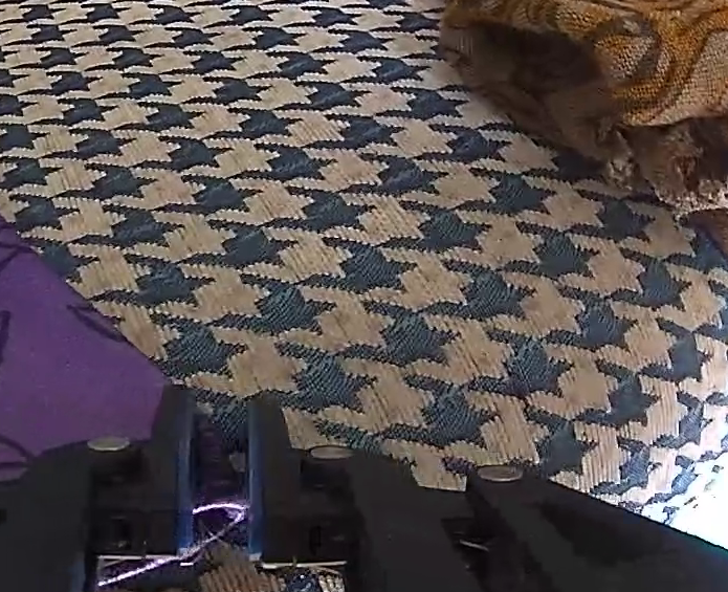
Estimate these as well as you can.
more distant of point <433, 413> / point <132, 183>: point <132, 183>
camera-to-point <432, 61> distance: 10.2 inches
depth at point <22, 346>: 6.8 inches
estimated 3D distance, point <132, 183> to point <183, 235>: 1.1 inches
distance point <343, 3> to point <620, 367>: 6.9 inches
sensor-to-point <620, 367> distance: 8.0 inches
